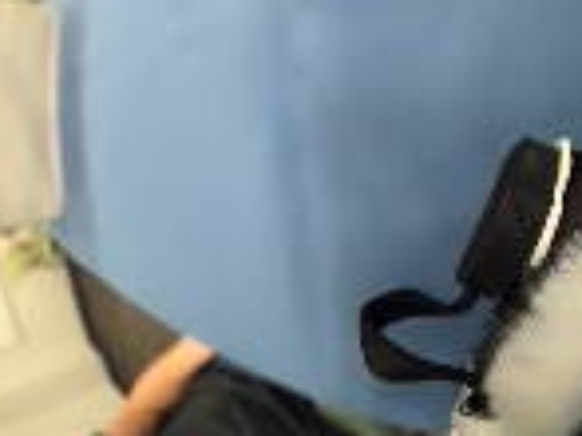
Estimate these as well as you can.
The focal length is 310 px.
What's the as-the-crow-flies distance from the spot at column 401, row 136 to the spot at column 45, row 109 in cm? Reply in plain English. Taking depth into account, the spot at column 401, row 136 and the spot at column 45, row 109 are 45.0 centimeters apart.
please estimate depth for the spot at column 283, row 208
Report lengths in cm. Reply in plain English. The spot at column 283, row 208 lies at roughly 15.5 centimeters from the camera.
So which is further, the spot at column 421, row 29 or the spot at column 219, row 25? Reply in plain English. Between the spot at column 219, row 25 and the spot at column 421, row 29, the one that lies farther from the camera is the spot at column 219, row 25.
